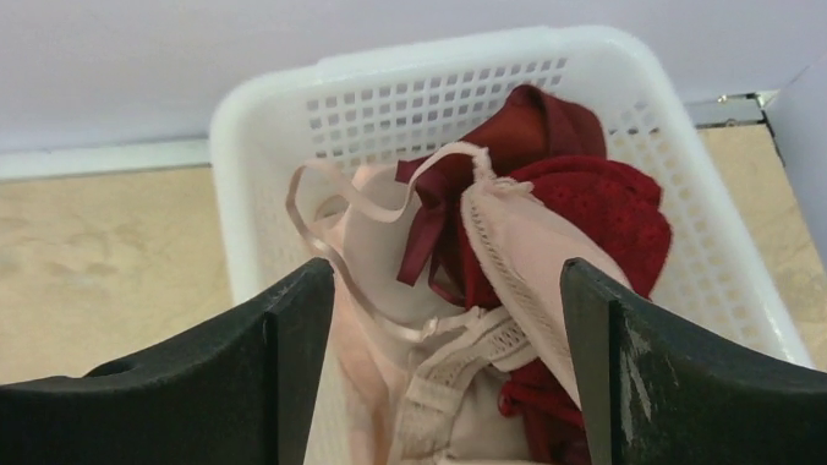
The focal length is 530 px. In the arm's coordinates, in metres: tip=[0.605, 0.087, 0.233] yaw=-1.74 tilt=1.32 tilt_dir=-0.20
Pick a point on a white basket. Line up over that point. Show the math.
White basket: at (379, 104)
Spot straight below the gripper: (410, 364)
Gap right in the image ≈ -0.026 m
Gap up in the image ≈ 0.140 m
Image right, in the arm's axes = (cos(yaw), sin(yaw)) = (cos(-1.74), sin(-1.74)) = (-0.168, -0.986)
Image up, in the arm's axes = (-sin(yaw), cos(yaw)) = (0.986, -0.168)
Move = gap right · image right + gap up · image up = -0.026 · (-0.168, -0.986) + 0.140 · (0.986, -0.168) = (0.142, 0.002) m
Goal = tip + move = (0.605, 0.087) + (0.142, 0.002) = (0.747, 0.089) m
Distance to move = √(0.142² + 0.002²) = 0.142 m
Lined up to begin with (within 0.02 m)? 0.142 ≥ 0.02, so no
